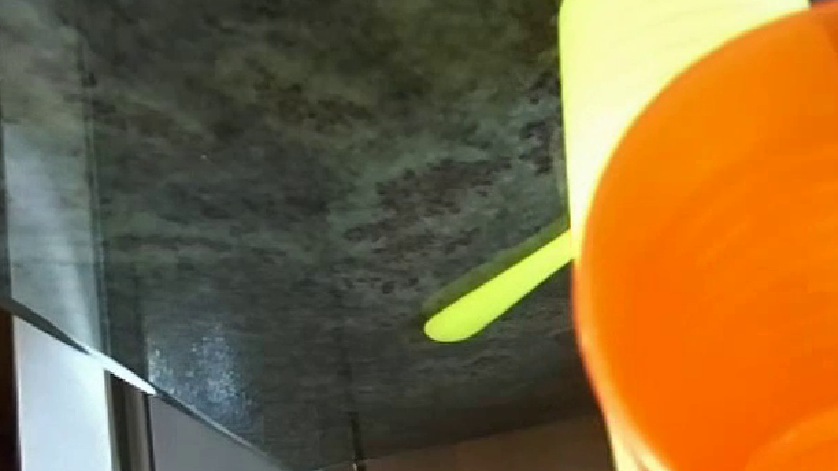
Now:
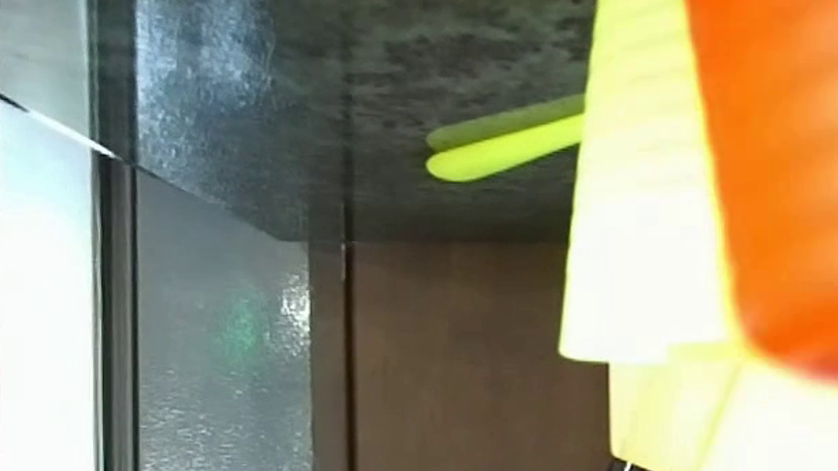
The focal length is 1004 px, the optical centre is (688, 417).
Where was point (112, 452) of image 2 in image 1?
out of view
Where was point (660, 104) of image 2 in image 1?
[620, 103]
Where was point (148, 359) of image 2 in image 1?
out of view
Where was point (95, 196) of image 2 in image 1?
out of view
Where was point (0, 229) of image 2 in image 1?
out of view
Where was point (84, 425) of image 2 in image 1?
out of view
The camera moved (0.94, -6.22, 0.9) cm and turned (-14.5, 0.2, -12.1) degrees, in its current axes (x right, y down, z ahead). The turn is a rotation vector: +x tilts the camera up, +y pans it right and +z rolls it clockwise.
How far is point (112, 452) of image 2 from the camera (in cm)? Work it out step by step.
In image 1: out of view, so can't triangulate
Depth: about 57.7 cm
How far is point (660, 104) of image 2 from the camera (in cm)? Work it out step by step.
In image 1: (620, 103)
Lens distortion: small
Without the rotation = (620, 103) rotated by (14.5, -0.2, 12.1) degrees = (713, -214)
Shift in y = -214 - 104 = -318 px
Pixels from centre = -214 - 417 = -631 px
Depth = (focal length * move down - pixels from centre * move ahead) / shift = (1004 * (-6.22) - (-631) * 0.9) / (-318) = (-6244.88 - (-567.9)) / (-318) = -5676.98 / (-318) = 17.9 cm
